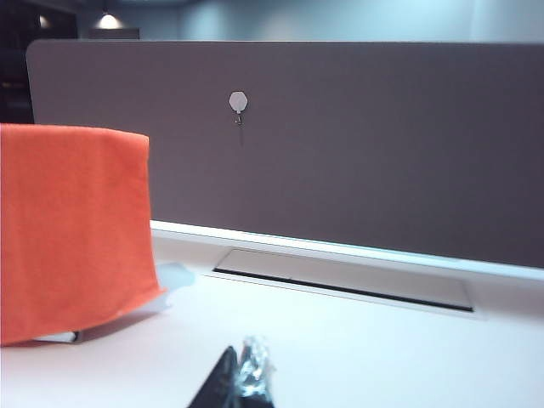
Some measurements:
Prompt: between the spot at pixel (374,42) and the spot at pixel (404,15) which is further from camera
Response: It's the spot at pixel (404,15).

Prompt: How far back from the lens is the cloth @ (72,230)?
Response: Approximately 41.9 centimeters.

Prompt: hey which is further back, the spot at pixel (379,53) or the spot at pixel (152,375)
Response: It's the spot at pixel (379,53).

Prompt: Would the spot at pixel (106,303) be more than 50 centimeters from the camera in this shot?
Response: nope

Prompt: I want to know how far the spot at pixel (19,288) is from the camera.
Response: I'd say 40.7 centimeters.

